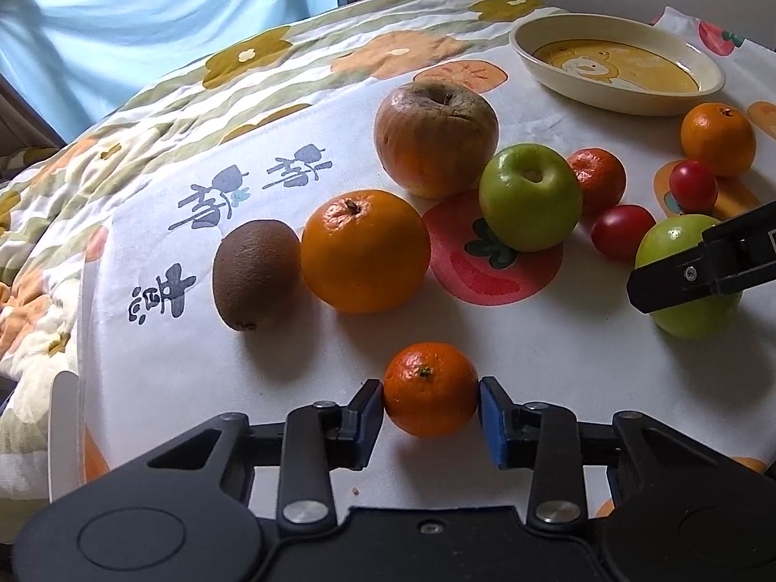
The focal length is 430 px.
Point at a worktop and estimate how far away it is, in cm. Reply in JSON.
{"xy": [554, 354], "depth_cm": 18.4}
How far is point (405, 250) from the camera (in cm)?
18.6
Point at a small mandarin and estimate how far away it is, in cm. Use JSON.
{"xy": [431, 389], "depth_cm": 14.1}
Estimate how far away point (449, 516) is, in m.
0.062
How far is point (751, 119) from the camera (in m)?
0.290
